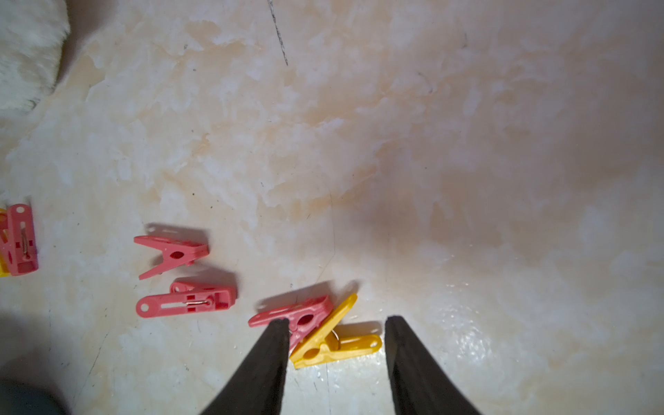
Operator: In the image, to point at the yellow clothespin at column 334, row 344, up or down for the end effector?
Robot: Down
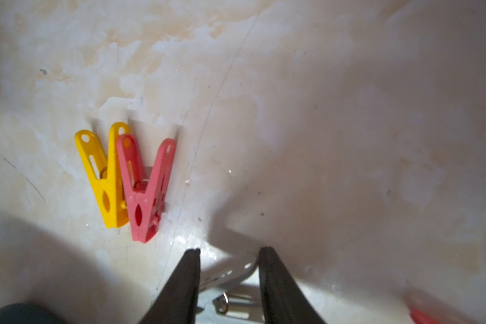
Operator: In the image, to point at the grey clothespin at column 232, row 271, up or down for the end effector?
Robot: Down
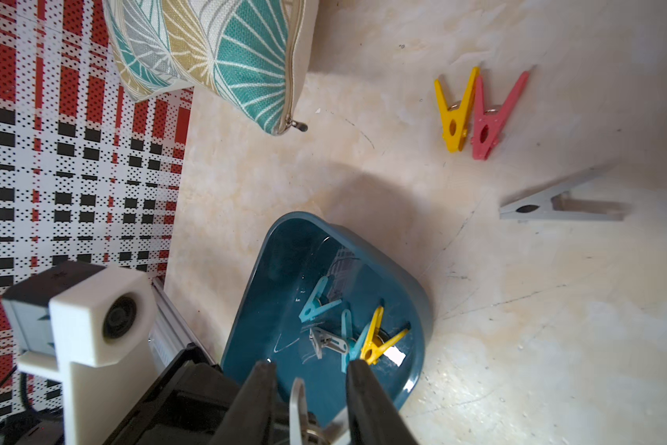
Operator: In the image, to point at the grey clothespin at column 297, row 404, up or down for the end effector?
Robot: Down
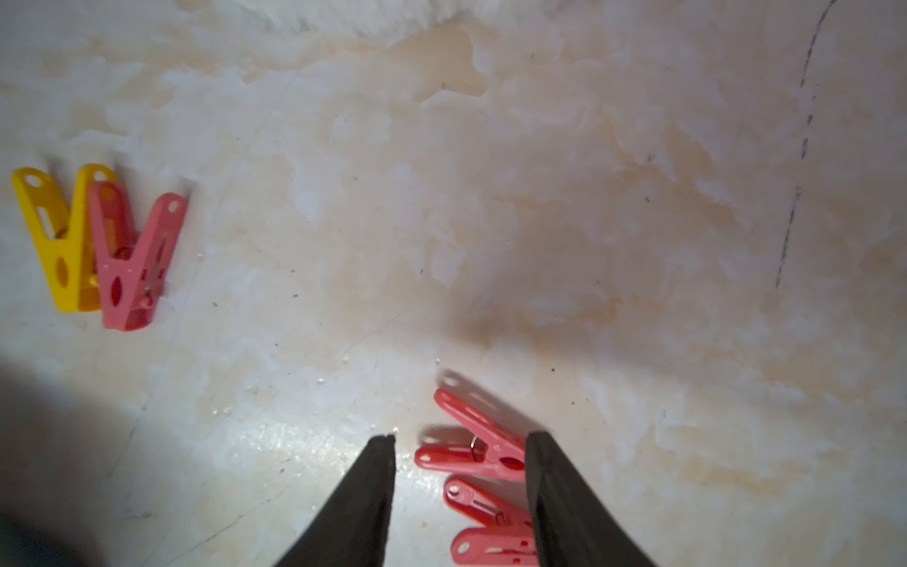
Operator: In the image, to point at the red clothespin at column 98, row 246, up or down for the end effector?
Robot: Up
